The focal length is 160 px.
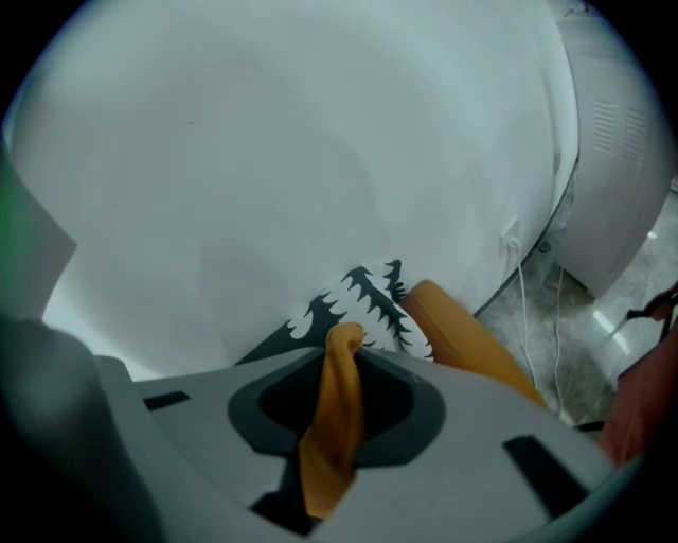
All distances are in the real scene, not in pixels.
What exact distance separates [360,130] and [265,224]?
0.135m

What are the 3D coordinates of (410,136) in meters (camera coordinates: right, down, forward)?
(0.079, -0.148, 0.139)

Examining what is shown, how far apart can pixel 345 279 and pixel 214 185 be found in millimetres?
178

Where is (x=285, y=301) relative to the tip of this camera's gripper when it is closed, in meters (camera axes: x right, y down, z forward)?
(-0.069, -0.008, 0.109)

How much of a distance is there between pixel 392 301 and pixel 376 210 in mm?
109

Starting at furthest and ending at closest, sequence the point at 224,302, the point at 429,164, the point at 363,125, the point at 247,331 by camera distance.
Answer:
the point at 247,331
the point at 224,302
the point at 429,164
the point at 363,125

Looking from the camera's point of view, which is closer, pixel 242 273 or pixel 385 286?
pixel 242 273

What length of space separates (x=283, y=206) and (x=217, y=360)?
1.057 feet

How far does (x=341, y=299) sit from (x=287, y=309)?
0.287 feet

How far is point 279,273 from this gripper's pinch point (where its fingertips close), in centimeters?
11.7

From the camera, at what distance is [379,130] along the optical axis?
13.1 cm

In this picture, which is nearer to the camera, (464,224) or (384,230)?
(384,230)

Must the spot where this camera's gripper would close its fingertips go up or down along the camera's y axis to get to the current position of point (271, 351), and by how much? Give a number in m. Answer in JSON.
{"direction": "down", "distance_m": 0.072}

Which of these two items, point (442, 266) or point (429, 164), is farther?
point (442, 266)

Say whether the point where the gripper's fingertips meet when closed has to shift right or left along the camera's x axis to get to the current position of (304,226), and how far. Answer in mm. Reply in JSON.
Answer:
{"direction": "left", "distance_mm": 31}

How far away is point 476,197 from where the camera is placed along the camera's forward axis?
0.205m

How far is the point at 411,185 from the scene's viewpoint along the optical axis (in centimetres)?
17.1

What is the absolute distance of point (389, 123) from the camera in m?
0.128

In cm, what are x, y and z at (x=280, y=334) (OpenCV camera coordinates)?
(-8.8, 9.6, 21.9)

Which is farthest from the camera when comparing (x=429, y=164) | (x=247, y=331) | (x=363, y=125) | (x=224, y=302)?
(x=247, y=331)

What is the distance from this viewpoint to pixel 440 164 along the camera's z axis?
164 millimetres

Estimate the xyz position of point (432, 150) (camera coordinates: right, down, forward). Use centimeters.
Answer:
(11.3, -14.5, 15.2)

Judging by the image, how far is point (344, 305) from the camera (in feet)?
0.606

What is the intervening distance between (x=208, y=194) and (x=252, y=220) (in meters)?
0.052

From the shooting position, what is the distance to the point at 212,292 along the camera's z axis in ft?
0.577

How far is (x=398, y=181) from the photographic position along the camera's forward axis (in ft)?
0.546

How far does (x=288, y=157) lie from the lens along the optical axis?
5.01 inches
